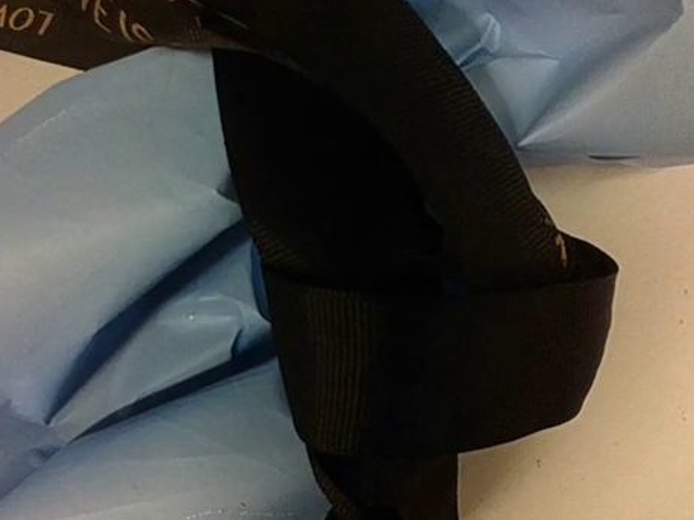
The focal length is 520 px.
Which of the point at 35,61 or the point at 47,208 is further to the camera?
the point at 35,61

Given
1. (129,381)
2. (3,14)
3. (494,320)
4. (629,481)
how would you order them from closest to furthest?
(494,320)
(129,381)
(3,14)
(629,481)

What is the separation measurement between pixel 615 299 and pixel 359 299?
140mm

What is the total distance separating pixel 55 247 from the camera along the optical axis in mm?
104

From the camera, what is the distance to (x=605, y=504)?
0.171 meters

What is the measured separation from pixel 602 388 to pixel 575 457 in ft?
0.091

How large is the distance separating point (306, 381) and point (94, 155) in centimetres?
6.8

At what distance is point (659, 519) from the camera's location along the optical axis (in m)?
0.177

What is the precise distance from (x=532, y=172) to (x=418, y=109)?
0.105m

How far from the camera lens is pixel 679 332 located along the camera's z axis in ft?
0.621

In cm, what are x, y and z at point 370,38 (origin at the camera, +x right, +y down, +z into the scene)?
(0.4, -4.1, 9.2)

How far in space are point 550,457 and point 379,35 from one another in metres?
0.152

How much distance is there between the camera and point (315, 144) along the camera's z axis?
9.7 centimetres

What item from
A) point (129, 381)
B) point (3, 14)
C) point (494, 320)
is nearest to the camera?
point (494, 320)

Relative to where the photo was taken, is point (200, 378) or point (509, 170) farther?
point (200, 378)

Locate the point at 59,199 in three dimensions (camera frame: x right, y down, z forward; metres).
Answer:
(-0.064, -0.013, 0.104)

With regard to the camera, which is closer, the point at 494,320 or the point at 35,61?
the point at 494,320

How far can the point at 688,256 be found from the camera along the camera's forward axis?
0.196 meters

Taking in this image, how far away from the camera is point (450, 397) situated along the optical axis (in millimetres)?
92

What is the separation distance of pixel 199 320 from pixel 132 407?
2.9cm

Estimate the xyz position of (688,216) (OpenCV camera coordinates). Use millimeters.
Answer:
(153, -20, 199)

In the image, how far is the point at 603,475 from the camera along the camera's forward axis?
0.172 meters

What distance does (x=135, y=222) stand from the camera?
0.108 meters
